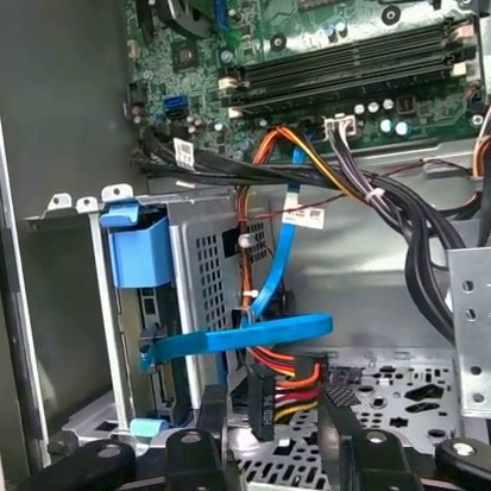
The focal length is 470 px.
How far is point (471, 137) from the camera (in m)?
0.289
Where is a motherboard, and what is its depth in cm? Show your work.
Location: (312, 33)
Edges: (127, 46), (478, 46)
Apparent size = 478 - 127 = 351 px
Real size ≈ 24.3 cm
Depth = focal length · real size / apparent size = 470 · 24.3 / 351 = 32.5 cm
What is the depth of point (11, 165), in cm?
23.0
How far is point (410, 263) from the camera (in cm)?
21.6
